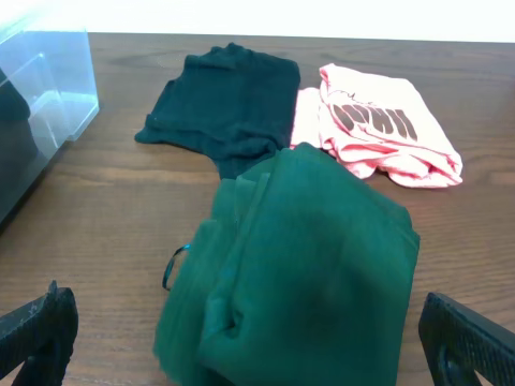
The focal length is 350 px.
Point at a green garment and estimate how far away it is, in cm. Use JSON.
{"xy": [283, 315], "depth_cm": 17.0}
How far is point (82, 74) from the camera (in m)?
0.347
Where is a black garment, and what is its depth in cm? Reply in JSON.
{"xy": [221, 116], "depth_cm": 36.3}
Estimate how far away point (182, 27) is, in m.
0.560
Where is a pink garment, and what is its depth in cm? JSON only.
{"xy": [364, 118], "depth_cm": 32.3}
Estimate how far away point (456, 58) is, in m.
0.533
